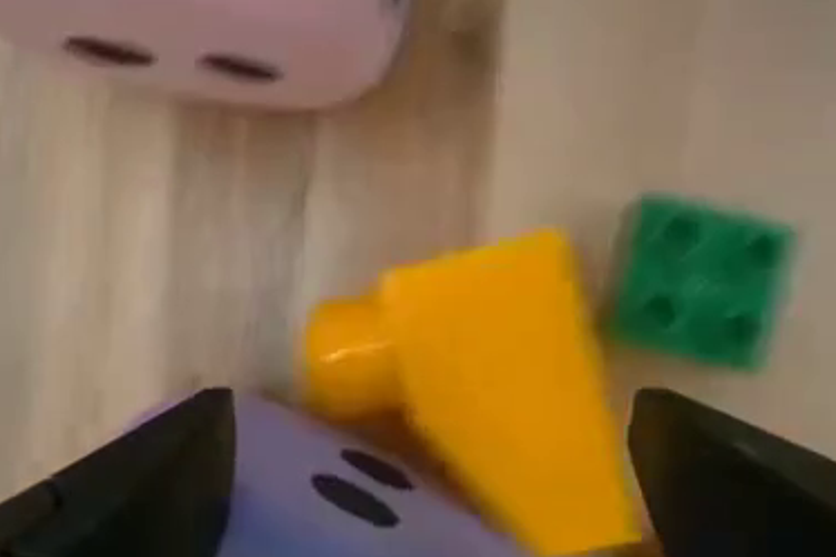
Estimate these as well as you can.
Question: If this photo were flipped upside down, would the green brick at pixel (703, 280) appear above the yellow brick at pixel (497, 414)?
Answer: no

Question: Suppose someone mistakenly exchanged the positions of the yellow brick at pixel (497, 414) and the green brick at pixel (703, 280). Would the green brick at pixel (703, 280) end up on the right or left of the yellow brick at pixel (497, 414) from this camera's view?
Answer: left

Question: After turning the image a quarter turn clockwise, would the green brick at pixel (703, 280) sit above or below the yellow brick at pixel (497, 414)?
Answer: below

